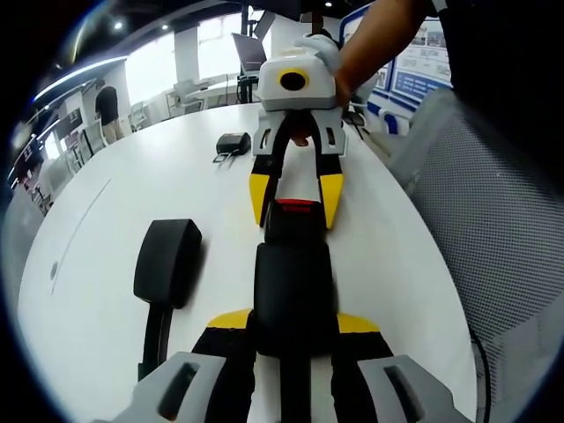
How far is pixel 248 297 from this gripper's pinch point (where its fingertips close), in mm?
40

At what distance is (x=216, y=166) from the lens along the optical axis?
254 mm

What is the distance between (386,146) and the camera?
1020mm

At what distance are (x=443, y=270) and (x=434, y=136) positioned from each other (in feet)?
0.61

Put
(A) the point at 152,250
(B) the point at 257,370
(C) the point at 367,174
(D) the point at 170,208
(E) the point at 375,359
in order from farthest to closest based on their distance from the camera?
(C) the point at 367,174 → (D) the point at 170,208 → (A) the point at 152,250 → (B) the point at 257,370 → (E) the point at 375,359

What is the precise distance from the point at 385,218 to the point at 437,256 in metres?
0.08

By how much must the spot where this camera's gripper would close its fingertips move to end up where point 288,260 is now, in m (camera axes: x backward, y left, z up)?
(-0.002, 0.005, 0.037)

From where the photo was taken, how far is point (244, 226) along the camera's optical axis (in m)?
0.18

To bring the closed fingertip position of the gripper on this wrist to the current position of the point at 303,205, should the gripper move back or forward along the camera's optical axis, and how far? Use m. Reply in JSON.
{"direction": "forward", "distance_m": 0.041}

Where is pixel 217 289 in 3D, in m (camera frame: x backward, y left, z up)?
(-0.135, 0.059, -0.051)

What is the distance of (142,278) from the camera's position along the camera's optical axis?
10.9cm

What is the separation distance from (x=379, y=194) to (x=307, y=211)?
0.12 m

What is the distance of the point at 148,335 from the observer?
0.317 ft

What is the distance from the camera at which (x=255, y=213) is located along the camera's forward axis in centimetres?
17.4

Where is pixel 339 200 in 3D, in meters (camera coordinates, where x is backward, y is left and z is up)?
(-0.205, -0.056, 0.029)

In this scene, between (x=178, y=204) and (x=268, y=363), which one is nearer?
(x=268, y=363)

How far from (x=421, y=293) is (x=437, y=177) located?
6.62 inches

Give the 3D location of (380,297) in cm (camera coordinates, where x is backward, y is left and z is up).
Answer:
(-13.1, -7.3, -5.8)

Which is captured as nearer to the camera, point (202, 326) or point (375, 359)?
point (375, 359)

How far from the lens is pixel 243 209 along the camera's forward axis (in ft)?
0.64

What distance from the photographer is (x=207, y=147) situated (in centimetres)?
30.4

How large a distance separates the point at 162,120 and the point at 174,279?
16.290ft

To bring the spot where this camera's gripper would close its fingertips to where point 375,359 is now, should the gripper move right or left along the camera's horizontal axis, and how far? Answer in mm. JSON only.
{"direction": "right", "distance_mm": 30}

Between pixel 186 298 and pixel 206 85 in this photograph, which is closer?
pixel 186 298

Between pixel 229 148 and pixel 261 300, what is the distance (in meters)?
0.24

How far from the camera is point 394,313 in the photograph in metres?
0.12

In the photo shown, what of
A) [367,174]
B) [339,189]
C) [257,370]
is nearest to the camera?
[257,370]
